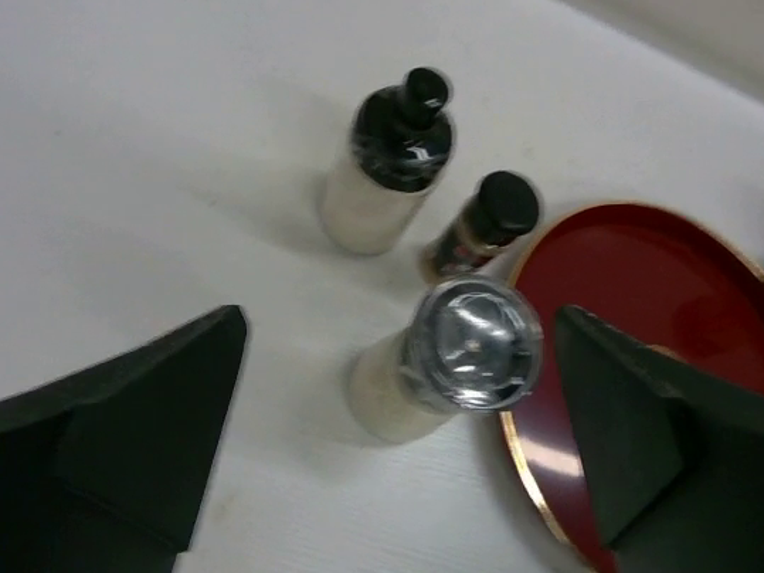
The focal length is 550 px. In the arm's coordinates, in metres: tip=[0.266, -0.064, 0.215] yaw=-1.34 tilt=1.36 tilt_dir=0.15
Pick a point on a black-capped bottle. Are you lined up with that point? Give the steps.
Black-capped bottle: at (394, 158)
Going straight down, the gripper lands at: (286, 432)
Error right in the picture ≈ 0.028 m
Error up in the picture ≈ 0.124 m
Picture right, in the arm's axes = (cos(yaw), sin(yaw)) = (cos(-1.34), sin(-1.34)) = (0.229, -0.973)
Picture up, in the arm's axes = (-sin(yaw), cos(yaw)) = (0.973, 0.229)
Move = error right · picture right + error up · picture up = 0.028 · (0.229, -0.973) + 0.124 · (0.973, 0.229) = (0.127, 0.001) m
New position = tip + move = (0.266, -0.064) + (0.127, 0.001) = (0.393, -0.063) m
Length of the move = √(0.127² + 0.001²) = 0.127 m
Lined up (within 0.02 m)? 0.127 ≥ 0.02, so no
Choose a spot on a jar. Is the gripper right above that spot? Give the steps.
Jar: at (468, 355)
Going straight down, the gripper lands at: (286, 432)
Error right in the picture ≈ 0.055 m
Error up in the picture ≈ 0.015 m
Picture right, in the arm's axes = (cos(yaw), sin(yaw)) = (cos(-1.34), sin(-1.34)) = (0.229, -0.973)
Picture up, in the arm's axes = (-sin(yaw), cos(yaw)) = (0.973, 0.229)
Move = error right · picture right + error up · picture up = 0.055 · (0.229, -0.973) + 0.015 · (0.973, 0.229) = (0.027, -0.050) m
New position = tip + move = (0.266, -0.064) + (0.027, -0.050) = (0.293, -0.114) m
Length of the move = √(0.027² + (-0.050)²) = 0.057 m
Lined up (within 0.02 m)? 0.057 ≥ 0.02, so no
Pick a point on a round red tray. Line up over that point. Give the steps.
Round red tray: at (638, 264)
Going straight down, the gripper lands at: (286, 432)
Error right in the picture ≈ 0.274 m
Error up in the picture ≈ 0.146 m
Picture right, in the arm's axes = (cos(yaw), sin(yaw)) = (cos(-1.34), sin(-1.34)) = (0.229, -0.973)
Picture up, in the arm's axes = (-sin(yaw), cos(yaw)) = (0.973, 0.229)
Move = error right · picture right + error up · picture up = 0.274 · (0.229, -0.973) + 0.146 · (0.973, 0.229) = (0.205, -0.233) m
New position = tip + move = (0.266, -0.064) + (0.205, -0.233) = (0.471, -0.297) m
Length of the move = √(0.205² + (-0.233)²) = 0.310 m
Already lined up (within 0.02 m)? 0.310 ≥ 0.02, so no
